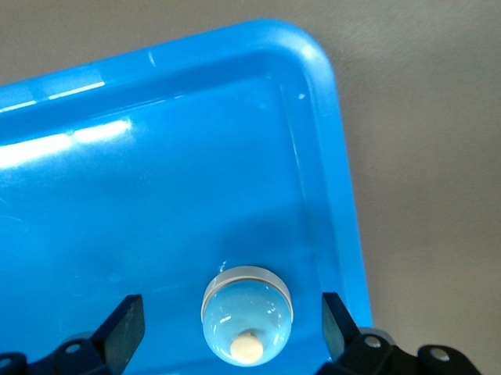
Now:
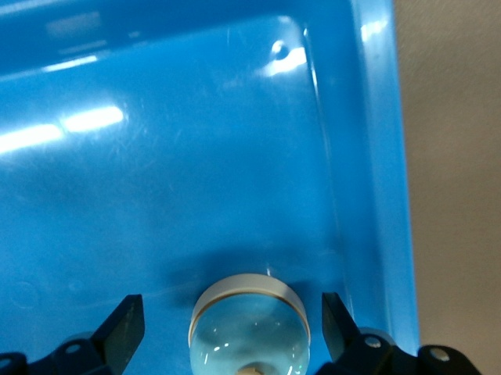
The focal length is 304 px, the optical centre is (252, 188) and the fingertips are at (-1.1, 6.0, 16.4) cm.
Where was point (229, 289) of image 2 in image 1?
[230, 277]
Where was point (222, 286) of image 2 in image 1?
[225, 275]
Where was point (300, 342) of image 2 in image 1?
[284, 315]
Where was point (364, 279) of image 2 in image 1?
[328, 264]
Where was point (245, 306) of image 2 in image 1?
[242, 289]
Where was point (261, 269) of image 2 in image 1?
[254, 261]
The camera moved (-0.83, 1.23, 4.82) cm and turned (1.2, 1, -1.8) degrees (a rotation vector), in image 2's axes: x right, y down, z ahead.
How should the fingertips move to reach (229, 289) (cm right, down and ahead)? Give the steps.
In image 1: (230, 277)
Lens distortion: small
Corrected for the turn = (230, 277) rotated by (-1.2, -1, 1.8) degrees = (222, 283)
Parallax in x = 222 - 229 = -7 px, too small to triangulate
Depth ~ 15.4 cm
Right of the camera = (x - centre x) * depth / focal length = (229 - 252) * 15.4 / 304 = -1.2 cm
Down from the camera = (y - centre y) * depth / focal length = (289 - 188) * 15.4 / 304 = 5.1 cm
Offset = (right, down, depth) - fingertips = (-1.2, 5.1, 15.4) - (-1.1, 6.0, 16.4) = (-0.1, -0.9, -1.0) cm
Would the fingertips close on that exact spot? yes
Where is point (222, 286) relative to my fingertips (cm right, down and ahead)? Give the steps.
In image 1: (225, 275)
Lens distortion: small
Corrected for the turn = (225, 275) rotated by (-1.2, -1, 1.8) degrees = (217, 281)
Parallax in x = 217 - 222 = -5 px, too small to triangulate
Depth ~ 15.8 cm
Right of the camera = (x - centre x) * depth / focal length = (222 - 252) * 15.8 / 304 = -1.6 cm
Down from the camera = (y - centre y) * depth / focal length = (286 - 188) * 15.8 / 304 = 5.1 cm
Offset = (right, down, depth) - fingertips = (-1.6, 5.1, 15.8) - (-1.1, 6.0, 16.4) = (-0.5, -0.9, -0.6) cm
Would the fingertips close on that exact spot? yes
